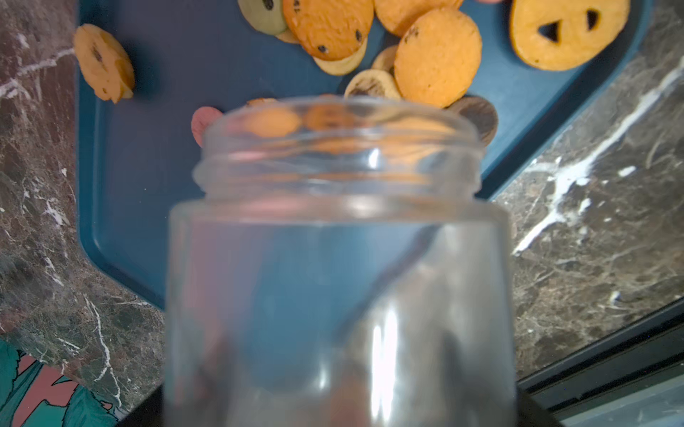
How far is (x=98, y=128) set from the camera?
201 millimetres

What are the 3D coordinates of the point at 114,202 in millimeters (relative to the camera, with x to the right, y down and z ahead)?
(-216, -4, 234)

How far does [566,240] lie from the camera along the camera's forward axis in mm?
155

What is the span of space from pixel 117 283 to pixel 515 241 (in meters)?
0.415

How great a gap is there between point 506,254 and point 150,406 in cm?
19.7

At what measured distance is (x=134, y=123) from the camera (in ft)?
0.624

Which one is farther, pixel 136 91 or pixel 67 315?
pixel 67 315

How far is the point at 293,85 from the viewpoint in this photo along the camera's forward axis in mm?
150

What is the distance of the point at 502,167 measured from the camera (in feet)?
0.464

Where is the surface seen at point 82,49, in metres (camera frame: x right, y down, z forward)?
(-0.166, -0.097, 0.157)

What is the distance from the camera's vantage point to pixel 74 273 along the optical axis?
0.306 metres

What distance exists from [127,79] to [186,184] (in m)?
0.077

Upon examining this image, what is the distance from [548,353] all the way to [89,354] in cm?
62.4

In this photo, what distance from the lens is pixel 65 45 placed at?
180mm

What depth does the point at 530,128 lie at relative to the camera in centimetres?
13.2

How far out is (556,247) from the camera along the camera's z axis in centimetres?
15.8

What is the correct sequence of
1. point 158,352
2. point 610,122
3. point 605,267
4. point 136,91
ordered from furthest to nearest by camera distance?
point 158,352 > point 136,91 > point 605,267 > point 610,122

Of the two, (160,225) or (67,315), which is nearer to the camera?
(160,225)

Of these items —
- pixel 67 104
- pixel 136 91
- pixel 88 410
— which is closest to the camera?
pixel 136 91

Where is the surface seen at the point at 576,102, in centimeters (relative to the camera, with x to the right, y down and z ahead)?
(12.0, -4.9, 11.9)

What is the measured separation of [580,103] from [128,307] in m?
0.465

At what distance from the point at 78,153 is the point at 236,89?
17.1 centimetres

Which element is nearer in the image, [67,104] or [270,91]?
[270,91]
